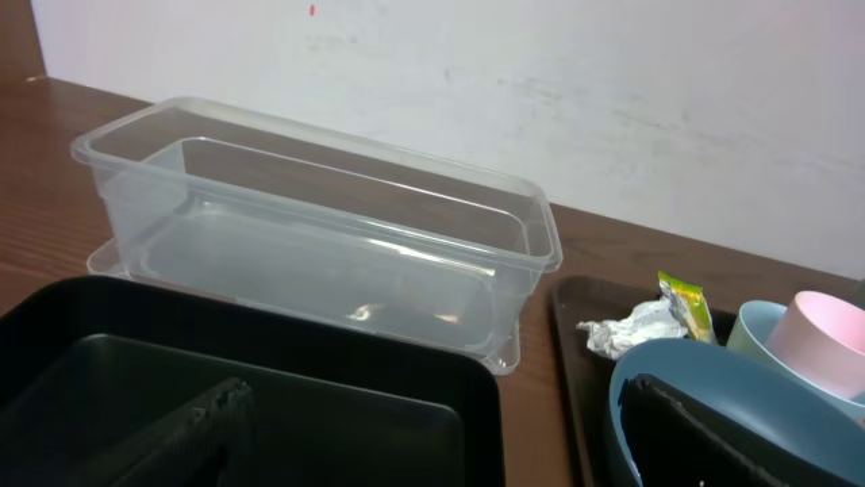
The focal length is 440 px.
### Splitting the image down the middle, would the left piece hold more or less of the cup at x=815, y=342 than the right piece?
less

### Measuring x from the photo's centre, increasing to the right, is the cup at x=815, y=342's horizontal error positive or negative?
positive

